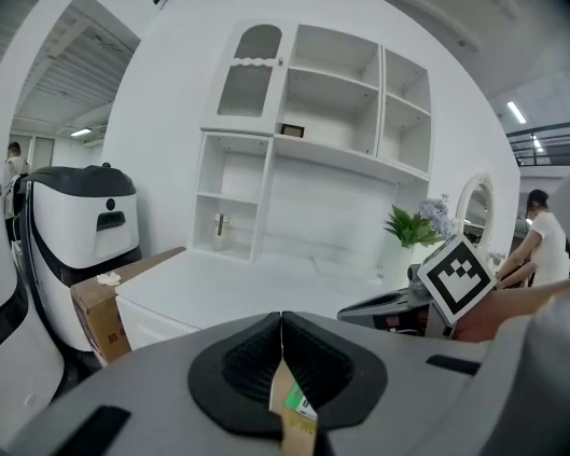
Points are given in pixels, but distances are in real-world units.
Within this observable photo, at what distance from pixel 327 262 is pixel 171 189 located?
980 mm

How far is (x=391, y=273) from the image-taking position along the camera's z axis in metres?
0.50

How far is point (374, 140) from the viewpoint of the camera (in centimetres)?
57.0

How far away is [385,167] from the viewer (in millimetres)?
616

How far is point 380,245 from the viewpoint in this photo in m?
0.88

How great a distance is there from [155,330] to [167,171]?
0.89 meters

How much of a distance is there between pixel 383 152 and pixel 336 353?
1026mm

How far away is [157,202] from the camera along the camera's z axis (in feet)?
2.77

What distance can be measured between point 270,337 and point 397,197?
0.99 metres

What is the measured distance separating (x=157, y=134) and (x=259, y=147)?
0.72 m

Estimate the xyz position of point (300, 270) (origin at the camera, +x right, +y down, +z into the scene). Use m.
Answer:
(0.065, 0.179, 0.678)

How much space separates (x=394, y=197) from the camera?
834mm

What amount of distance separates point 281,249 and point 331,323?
30.52 inches

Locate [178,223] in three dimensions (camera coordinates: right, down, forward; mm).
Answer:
(-637, -31, 864)

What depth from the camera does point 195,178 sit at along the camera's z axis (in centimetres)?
57.9

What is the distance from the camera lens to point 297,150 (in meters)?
0.68

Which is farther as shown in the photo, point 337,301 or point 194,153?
point 194,153

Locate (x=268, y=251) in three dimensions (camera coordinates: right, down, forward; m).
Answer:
(-0.083, 0.123, 0.833)

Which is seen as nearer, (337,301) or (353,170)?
(337,301)

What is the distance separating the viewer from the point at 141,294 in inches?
11.84

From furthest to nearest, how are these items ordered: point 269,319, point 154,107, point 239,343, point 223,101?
1. point 154,107
2. point 223,101
3. point 269,319
4. point 239,343

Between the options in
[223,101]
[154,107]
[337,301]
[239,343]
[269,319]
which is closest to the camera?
[239,343]

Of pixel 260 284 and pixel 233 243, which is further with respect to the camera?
pixel 233 243
